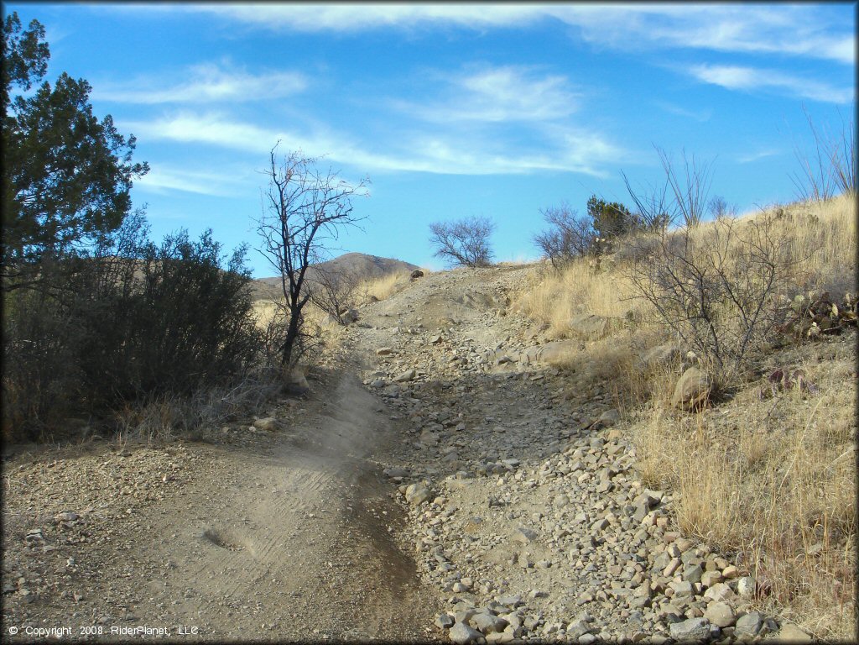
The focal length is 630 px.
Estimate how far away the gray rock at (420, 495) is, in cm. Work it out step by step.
Edge pixels: (405, 493), (432, 493)
Physical size ≈ 26.2 cm
Size in pixels = 432 − 405 = 27 px
Depth = focal length × physical size ÷ size in pixels = 630 × 26.2 ÷ 27 = 611.3 cm
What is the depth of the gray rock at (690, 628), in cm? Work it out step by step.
Edge pixels: (669, 631), (710, 628)
Physical size ≈ 25.3 cm
Size in pixels = √((710 − 669)² + (631 − 628)²) = 41 px
Depth = focal length × physical size ÷ size in pixels = 630 × 25.3 ÷ 41 = 388.8 cm
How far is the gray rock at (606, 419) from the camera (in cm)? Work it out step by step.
Edge pixels: (593, 424), (620, 416)
Physical size ≈ 30.7 cm
Size in pixels = √((620 − 593)² + (424 − 416)²) = 28 px
Depth = focal length × physical size ÷ size in pixels = 630 × 30.7 ÷ 28 = 690.8 cm
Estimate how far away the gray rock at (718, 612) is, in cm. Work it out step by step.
Edge pixels: (704, 614), (735, 614)
Physical size ≈ 19.4 cm
Size in pixels = 735 − 704 = 31 px
Depth = focal length × physical size ÷ size in pixels = 630 × 19.4 ÷ 31 = 394.3 cm
